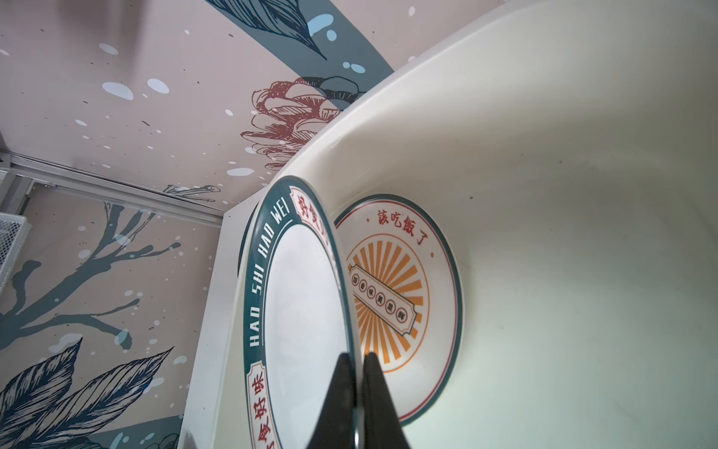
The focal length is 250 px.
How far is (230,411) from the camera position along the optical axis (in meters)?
0.215

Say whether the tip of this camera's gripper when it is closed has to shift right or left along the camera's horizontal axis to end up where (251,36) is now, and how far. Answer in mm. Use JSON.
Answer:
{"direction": "left", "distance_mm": 107}

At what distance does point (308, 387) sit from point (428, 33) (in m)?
0.288

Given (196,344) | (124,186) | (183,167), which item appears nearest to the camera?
(183,167)

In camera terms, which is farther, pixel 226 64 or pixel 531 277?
pixel 226 64

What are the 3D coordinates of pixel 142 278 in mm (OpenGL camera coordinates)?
(-508, -126, -597)

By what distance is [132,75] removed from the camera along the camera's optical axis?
0.308 m

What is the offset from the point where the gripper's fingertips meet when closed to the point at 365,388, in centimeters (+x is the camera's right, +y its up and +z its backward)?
(0.2, 0.3, 1.8)

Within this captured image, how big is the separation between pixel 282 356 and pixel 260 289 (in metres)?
0.054

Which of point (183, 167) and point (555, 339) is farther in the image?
point (183, 167)

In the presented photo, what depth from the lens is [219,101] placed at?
13.35 inches

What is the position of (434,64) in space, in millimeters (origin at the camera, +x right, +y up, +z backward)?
(43, 81, -139)

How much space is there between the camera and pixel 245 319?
0.218 m

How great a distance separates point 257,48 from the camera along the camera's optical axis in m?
0.267

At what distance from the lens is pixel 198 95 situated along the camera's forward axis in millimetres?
330

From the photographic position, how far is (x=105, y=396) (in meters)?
0.525

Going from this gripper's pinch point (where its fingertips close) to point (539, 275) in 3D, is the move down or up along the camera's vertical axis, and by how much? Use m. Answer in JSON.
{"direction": "up", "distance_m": 0.020}

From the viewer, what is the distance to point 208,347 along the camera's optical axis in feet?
1.757

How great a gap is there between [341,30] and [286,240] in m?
0.198

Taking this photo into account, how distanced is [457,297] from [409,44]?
0.224 m

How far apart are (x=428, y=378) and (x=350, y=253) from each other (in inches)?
4.66

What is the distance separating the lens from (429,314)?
191 mm

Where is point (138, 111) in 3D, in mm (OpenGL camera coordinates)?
(-318, 149, -367)

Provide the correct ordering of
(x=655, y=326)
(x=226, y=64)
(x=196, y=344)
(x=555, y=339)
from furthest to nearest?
(x=196, y=344) > (x=226, y=64) > (x=555, y=339) > (x=655, y=326)

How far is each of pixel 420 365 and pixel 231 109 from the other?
1.213 feet

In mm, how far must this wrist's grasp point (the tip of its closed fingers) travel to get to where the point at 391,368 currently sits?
125

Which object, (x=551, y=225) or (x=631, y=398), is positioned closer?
(x=631, y=398)
